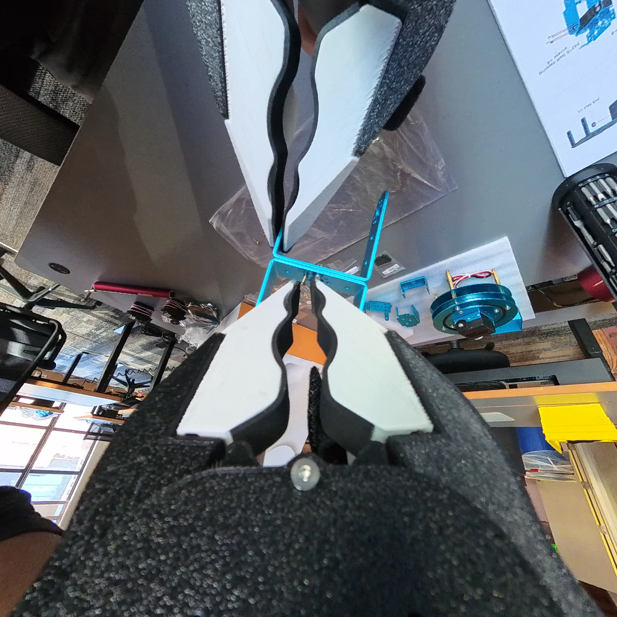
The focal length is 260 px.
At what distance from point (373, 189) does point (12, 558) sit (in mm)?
459

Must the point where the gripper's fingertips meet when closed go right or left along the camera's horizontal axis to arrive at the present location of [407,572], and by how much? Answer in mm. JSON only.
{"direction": "right", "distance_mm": 16}

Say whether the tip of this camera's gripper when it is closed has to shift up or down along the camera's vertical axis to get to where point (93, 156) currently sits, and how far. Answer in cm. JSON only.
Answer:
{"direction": "up", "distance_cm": 17.5}

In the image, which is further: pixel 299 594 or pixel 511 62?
pixel 511 62

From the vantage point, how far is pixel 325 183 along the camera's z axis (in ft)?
0.390

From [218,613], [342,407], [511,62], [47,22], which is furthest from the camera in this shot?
[47,22]

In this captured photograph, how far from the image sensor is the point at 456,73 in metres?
0.231

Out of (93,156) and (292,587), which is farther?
(93,156)

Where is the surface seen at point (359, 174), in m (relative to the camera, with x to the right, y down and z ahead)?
(0.062, -0.164, 0.317)

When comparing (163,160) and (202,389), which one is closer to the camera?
(202,389)

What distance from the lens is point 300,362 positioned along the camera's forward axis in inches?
26.47

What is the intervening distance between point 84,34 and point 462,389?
1.573 metres

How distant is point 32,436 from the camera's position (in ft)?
14.606

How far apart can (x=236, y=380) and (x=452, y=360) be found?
1.799 meters

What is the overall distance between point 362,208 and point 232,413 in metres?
0.346

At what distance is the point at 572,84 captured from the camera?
0.230m

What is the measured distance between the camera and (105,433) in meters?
3.869

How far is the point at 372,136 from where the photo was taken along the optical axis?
104 millimetres

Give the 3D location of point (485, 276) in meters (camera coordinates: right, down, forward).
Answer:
(0.301, -0.054, 0.440)

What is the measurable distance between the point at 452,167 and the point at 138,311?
67.6 cm

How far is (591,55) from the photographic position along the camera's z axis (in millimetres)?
214

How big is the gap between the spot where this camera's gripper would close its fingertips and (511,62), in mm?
272

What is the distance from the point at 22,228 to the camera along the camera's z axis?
1542 mm

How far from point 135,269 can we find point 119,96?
324 millimetres

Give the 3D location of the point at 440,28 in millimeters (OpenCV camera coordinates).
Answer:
(42, -89, 82)

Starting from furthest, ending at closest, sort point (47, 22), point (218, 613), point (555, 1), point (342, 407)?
1. point (47, 22)
2. point (555, 1)
3. point (342, 407)
4. point (218, 613)

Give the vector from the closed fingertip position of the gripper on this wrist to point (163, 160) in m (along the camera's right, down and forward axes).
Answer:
(-0.179, -0.169, 0.168)
